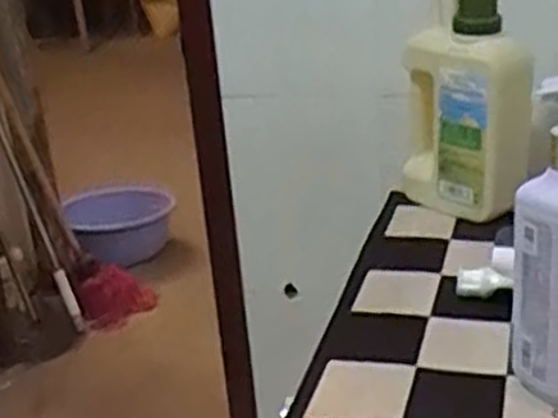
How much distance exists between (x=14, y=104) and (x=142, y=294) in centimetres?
81.8

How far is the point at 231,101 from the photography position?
4.245 ft

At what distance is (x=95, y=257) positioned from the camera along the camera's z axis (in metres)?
2.681

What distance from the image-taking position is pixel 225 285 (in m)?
1.458

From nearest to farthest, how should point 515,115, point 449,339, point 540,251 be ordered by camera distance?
point 540,251
point 449,339
point 515,115

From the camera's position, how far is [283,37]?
1233mm

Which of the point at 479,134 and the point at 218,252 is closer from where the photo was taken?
the point at 479,134

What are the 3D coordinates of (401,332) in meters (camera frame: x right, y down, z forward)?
(0.117, 0.119, 0.848)

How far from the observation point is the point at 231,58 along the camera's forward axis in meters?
1.264

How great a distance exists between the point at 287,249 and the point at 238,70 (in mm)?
294

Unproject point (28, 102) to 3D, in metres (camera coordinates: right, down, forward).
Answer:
(-0.611, -0.260, 2.250)

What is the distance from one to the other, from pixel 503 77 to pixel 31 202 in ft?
6.097

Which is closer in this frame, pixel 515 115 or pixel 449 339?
pixel 449 339

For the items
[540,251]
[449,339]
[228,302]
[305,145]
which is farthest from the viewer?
[228,302]

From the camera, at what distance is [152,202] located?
2819 millimetres

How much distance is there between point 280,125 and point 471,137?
0.351 metres

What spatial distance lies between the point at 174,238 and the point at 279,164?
63.72 inches

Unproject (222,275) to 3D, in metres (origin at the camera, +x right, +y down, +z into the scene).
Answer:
(-0.091, 0.107, 1.446)

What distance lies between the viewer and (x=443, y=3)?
112.0 centimetres

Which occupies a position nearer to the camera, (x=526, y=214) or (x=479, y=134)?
(x=526, y=214)

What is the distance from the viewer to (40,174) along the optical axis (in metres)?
2.489

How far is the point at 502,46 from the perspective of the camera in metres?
0.980

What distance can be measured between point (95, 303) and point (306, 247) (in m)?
1.517
